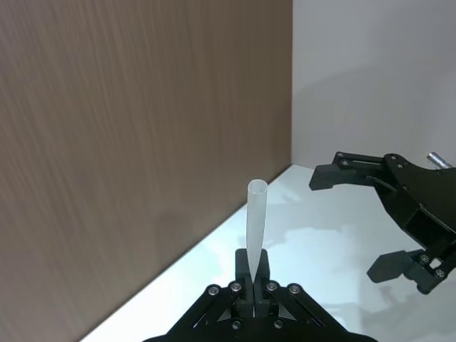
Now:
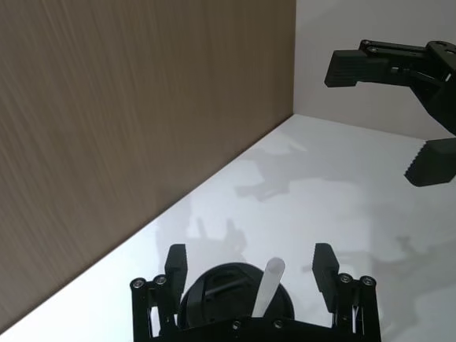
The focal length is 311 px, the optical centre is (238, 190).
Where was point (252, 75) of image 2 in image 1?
[255, 135]
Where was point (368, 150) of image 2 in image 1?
[358, 203]
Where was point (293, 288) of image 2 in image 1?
hidden
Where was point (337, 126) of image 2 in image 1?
hidden
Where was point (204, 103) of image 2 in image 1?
[213, 163]
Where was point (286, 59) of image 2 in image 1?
[285, 119]
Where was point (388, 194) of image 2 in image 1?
[376, 247]
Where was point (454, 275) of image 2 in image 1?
[432, 326]
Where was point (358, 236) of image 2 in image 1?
[349, 287]
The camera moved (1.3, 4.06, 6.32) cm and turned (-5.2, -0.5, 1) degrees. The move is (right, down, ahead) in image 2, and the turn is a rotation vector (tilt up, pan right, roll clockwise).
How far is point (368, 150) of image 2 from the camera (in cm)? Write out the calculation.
Same point in image 1: (358, 203)
Lens distortion: small
Without the rotation = (358, 203) rotated by (5.2, 0.5, -1) degrees = (361, 173)
Disparity in y = 173 − 150 = 23 px
Pixels from centre = 173 − 190 = -17 px
Depth = (focal length × move down − pixels from centre × move ahead) ÷ disparity = (311 × 4.06 − (-17) × 6.32) ÷ 23 = (1262.66 − (-107.44)) ÷ 23 = 1370.1 ÷ 23 = 59.6 cm
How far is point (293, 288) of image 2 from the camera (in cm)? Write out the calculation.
Same point in image 1: hidden, so can't triangulate
Depth ≈ 36.9 cm
